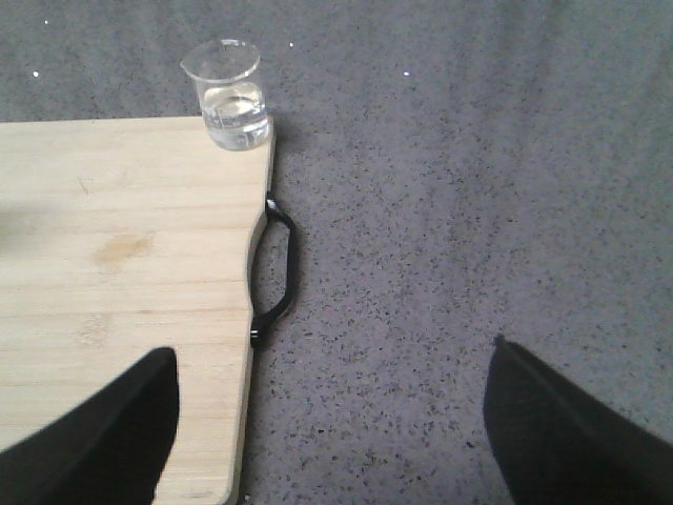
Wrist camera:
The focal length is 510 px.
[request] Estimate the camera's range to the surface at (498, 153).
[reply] 381 mm
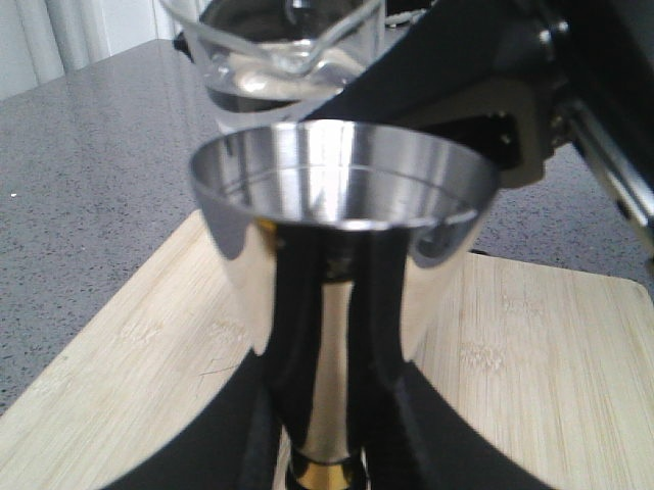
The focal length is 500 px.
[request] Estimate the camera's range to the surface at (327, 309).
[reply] 65 mm
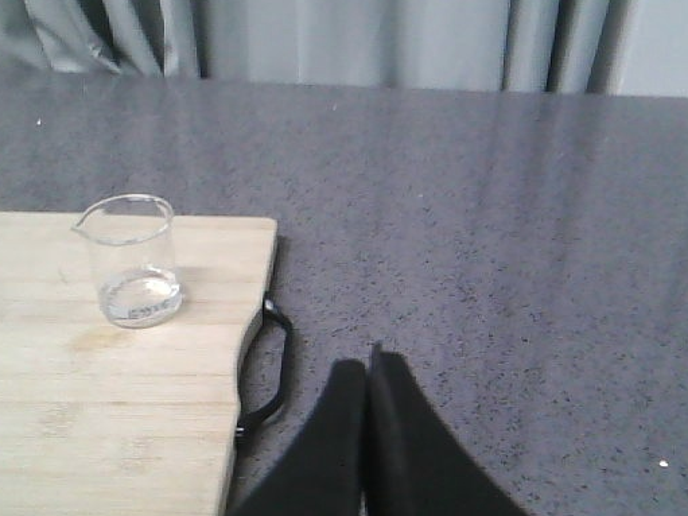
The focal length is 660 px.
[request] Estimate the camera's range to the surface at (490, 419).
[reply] 349 mm
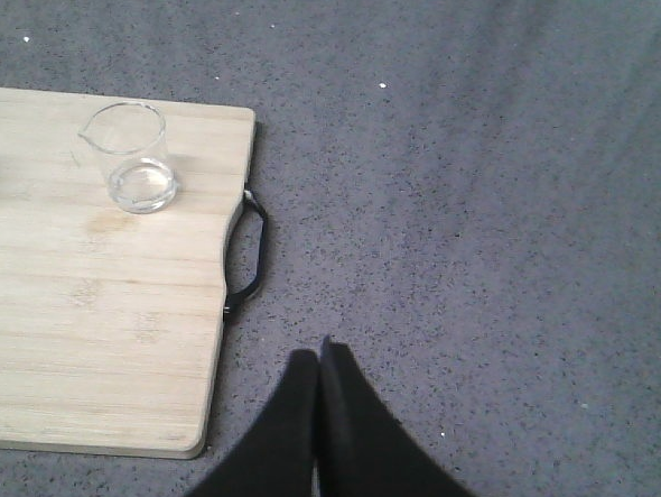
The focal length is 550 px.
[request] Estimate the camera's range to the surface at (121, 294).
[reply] 338 mm
